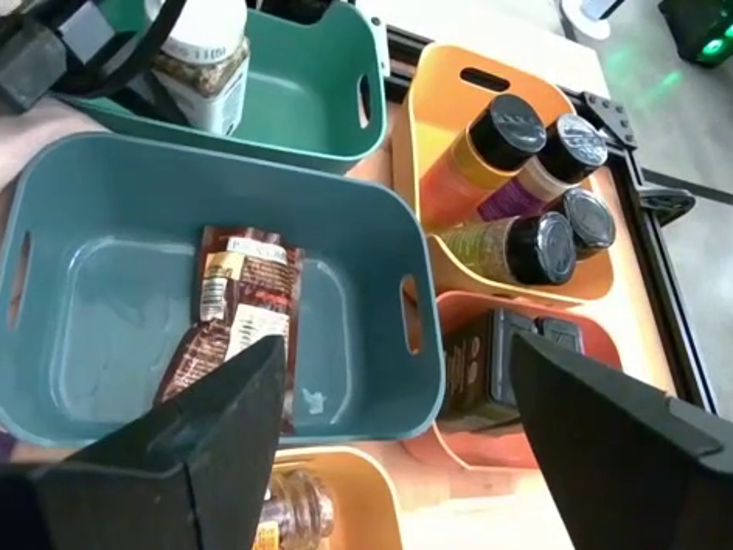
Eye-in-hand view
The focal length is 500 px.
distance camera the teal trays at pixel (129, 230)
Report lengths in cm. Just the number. 29.6
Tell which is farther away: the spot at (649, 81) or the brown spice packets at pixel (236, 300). spot at (649, 81)
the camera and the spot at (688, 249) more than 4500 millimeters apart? No.
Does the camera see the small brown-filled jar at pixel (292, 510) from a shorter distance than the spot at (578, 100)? Yes.
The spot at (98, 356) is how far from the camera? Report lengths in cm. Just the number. 26.9
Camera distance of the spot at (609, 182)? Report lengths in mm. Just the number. 547
